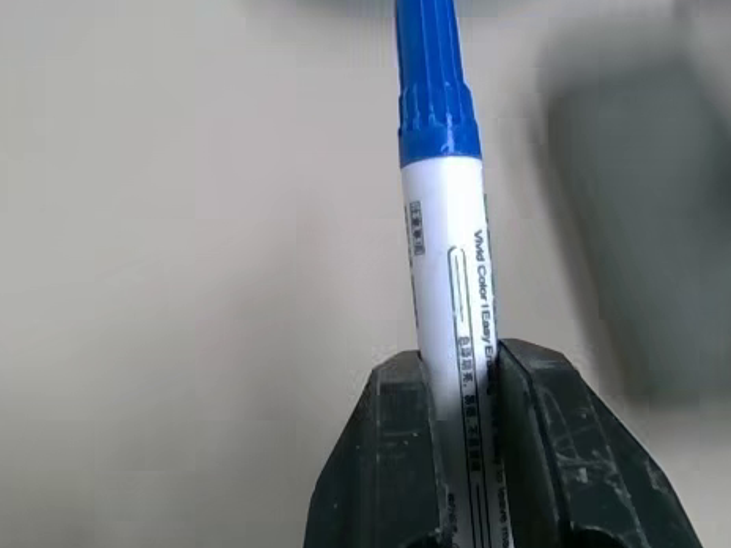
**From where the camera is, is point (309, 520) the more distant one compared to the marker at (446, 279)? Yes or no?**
no

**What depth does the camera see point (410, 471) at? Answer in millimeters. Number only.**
65

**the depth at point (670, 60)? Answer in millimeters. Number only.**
247

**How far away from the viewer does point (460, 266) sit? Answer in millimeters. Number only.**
97

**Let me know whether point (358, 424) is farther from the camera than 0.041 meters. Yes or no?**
yes

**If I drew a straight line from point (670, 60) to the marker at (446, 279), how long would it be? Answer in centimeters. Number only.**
20.5

